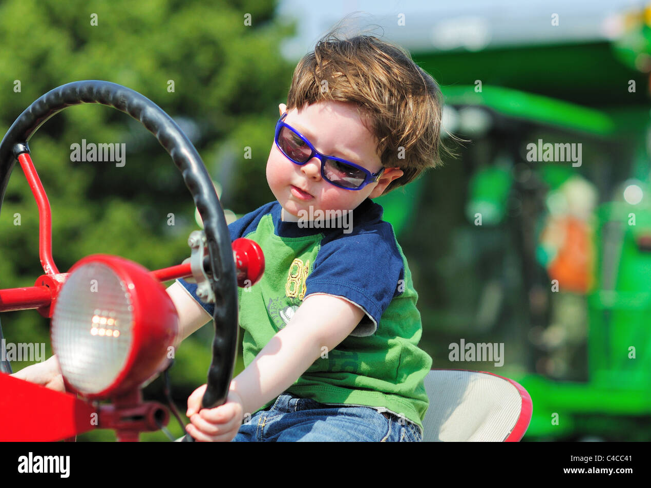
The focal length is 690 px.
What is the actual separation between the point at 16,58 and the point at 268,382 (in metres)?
4.98

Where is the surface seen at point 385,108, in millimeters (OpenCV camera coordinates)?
(113, -253, 1280)

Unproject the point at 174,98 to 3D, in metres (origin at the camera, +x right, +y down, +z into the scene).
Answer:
(-1.26, -1.21, 5.70)

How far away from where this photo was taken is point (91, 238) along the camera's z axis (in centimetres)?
512

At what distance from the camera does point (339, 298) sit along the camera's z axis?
1.13 m

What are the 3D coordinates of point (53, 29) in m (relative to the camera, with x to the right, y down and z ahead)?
(-2.19, -1.72, 5.50)

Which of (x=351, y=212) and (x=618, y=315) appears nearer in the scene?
(x=351, y=212)

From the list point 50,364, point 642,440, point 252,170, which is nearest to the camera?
point 50,364

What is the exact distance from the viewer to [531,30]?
16.5ft

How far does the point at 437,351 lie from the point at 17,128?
15.7 ft

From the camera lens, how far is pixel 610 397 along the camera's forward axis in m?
4.61

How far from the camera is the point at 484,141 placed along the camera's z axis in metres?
4.69

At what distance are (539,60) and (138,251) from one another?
3.30 metres

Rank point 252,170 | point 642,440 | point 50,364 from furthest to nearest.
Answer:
1. point 252,170
2. point 642,440
3. point 50,364

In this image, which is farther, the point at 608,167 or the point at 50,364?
the point at 608,167

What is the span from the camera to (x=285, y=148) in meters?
1.23

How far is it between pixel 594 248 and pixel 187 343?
308cm

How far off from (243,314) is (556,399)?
3.72 meters

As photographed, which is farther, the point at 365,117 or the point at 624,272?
the point at 624,272

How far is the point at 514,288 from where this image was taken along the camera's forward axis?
16.2 ft

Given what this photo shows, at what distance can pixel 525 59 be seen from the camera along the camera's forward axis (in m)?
5.05

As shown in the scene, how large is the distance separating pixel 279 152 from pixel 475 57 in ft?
13.8

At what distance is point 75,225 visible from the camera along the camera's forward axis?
5.10 metres
